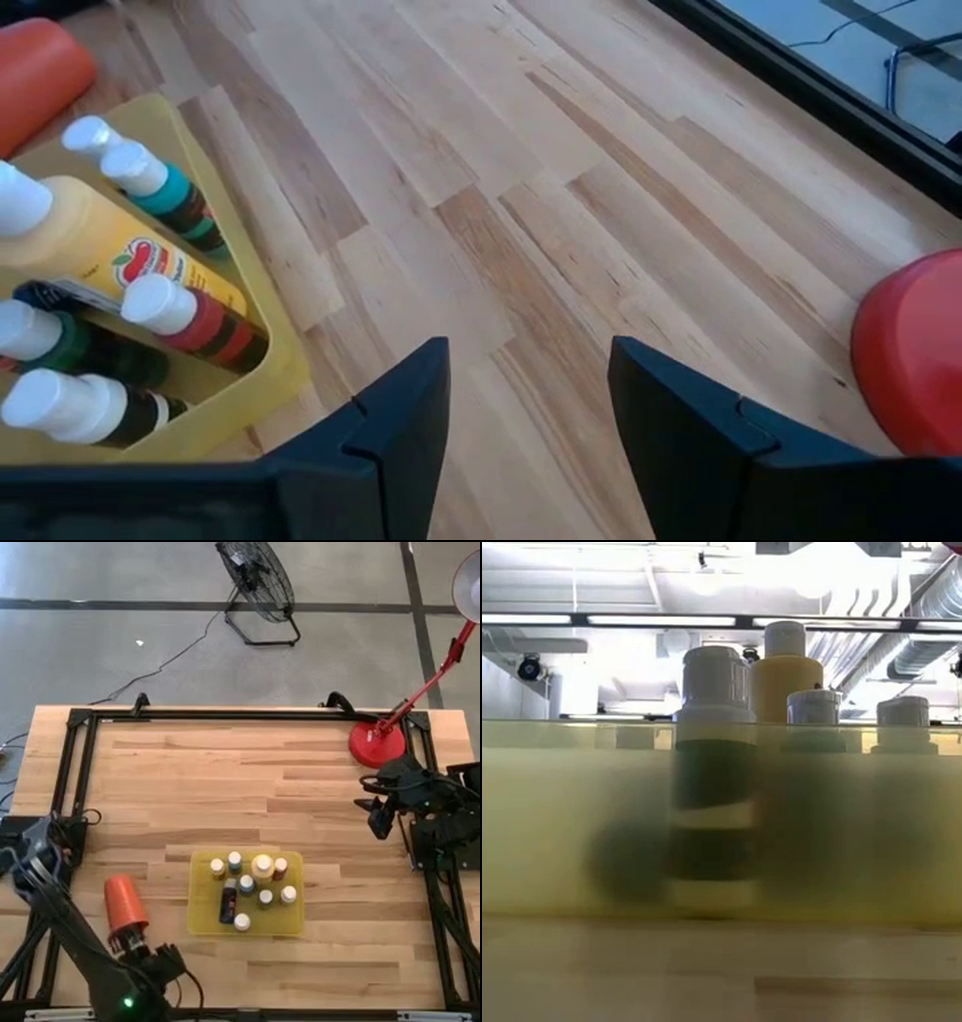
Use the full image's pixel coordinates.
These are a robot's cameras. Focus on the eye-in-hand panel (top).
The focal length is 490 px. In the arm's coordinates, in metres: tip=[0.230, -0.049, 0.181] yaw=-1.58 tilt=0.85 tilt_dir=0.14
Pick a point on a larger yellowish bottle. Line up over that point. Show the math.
Larger yellowish bottle: pixel (105, 246)
Spot straight below the gripper: (565, 455)
Offset right in the image ≈ -0.211 m
Offset up in the image ≈ 0.081 m
Image right, in the arm's axes = (cos(yaw), sin(yaw)) = (cos(-1.58), sin(-1.58)) = (-0.009, -1.000)
Image up, in the arm's axes = (-sin(yaw), cos(yaw)) = (1.000, -0.009)
Move = offset right × image right + offset up × image up = -0.211 × (-0.009, -1.000) + 0.081 × (1.000, -0.009) = (0.083, 0.210) m
Goal = tip + move = (0.230, -0.049) + (0.083, 0.210) = (0.313, 0.161) m
Length of the move = √(0.083² + 0.210²) = 0.226 m
Lined up before the move (within 0.02 m)? 0.226 ≥ 0.02, so no
